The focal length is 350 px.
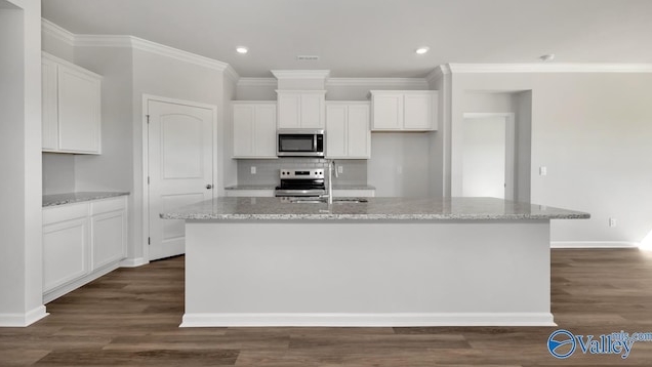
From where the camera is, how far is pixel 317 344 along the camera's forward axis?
227 cm

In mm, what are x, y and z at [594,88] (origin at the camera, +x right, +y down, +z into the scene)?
(3699, -1309, 4879)

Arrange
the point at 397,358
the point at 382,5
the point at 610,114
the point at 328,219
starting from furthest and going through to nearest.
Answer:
the point at 610,114 → the point at 382,5 → the point at 328,219 → the point at 397,358

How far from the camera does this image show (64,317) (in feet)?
8.84

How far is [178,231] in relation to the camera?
4476mm

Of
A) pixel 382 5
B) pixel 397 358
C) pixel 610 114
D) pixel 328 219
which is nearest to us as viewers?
pixel 397 358

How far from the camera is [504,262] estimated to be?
254 centimetres

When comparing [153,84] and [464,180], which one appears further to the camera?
[464,180]

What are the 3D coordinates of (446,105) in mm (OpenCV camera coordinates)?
(1700, -1107, 4992)

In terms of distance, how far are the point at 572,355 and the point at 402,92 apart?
3884 millimetres

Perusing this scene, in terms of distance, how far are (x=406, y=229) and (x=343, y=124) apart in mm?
3016

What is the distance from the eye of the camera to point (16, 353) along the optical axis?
85.9 inches

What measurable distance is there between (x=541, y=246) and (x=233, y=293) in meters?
2.24

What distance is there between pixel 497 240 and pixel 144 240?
371 centimetres

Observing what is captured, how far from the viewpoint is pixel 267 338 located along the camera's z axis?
7.72 ft

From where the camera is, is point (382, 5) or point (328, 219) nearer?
point (328, 219)

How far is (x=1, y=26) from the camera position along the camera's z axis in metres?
2.53

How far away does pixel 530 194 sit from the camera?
195 inches

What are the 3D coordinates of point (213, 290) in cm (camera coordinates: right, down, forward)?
(-80, 77, 253)

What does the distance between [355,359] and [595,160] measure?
4.76 m

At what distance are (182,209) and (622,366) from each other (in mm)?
2867

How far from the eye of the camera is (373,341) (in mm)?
2316

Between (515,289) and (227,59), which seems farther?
(227,59)
